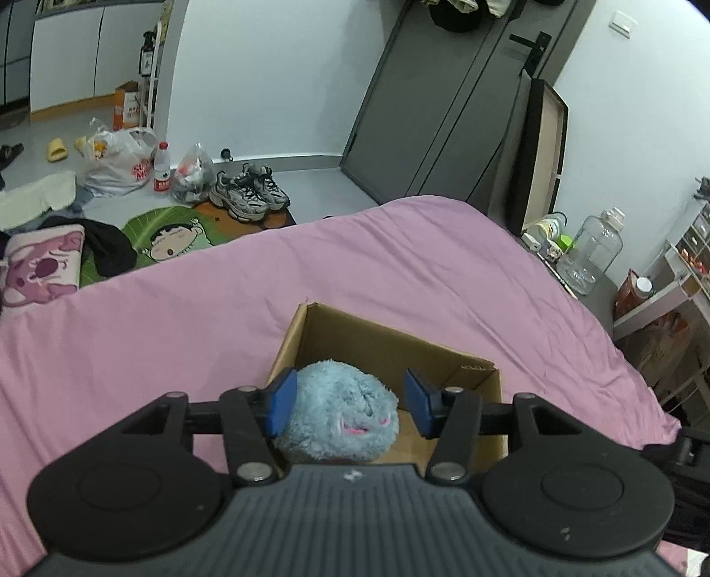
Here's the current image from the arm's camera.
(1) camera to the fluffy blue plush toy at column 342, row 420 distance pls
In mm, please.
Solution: About 184 mm from the camera.
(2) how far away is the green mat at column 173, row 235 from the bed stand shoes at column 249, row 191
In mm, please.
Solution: Just about 301 mm.
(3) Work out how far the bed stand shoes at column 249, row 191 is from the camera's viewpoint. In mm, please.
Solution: 1058 mm.
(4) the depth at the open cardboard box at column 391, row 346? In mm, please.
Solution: Its depth is about 230 mm.
